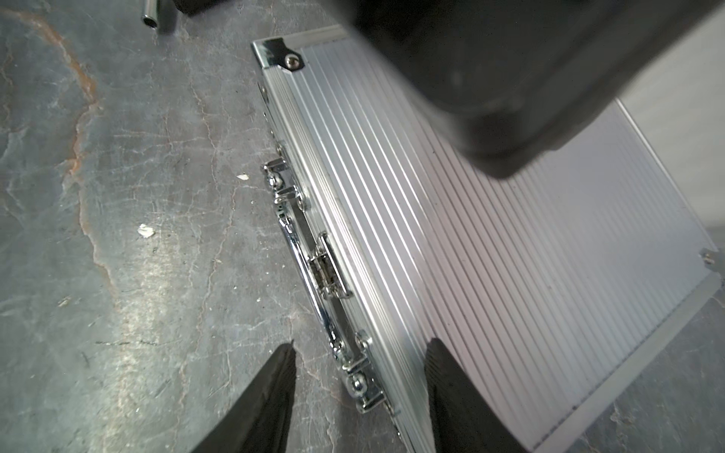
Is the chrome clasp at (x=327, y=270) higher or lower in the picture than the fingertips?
The chrome clasp at (x=327, y=270) is higher in the picture.
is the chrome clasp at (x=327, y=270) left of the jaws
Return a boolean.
True
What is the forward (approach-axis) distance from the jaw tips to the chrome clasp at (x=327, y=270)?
About 3.2 cm, forward only.
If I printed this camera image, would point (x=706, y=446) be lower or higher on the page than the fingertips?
Point (x=706, y=446) is lower in the camera image.
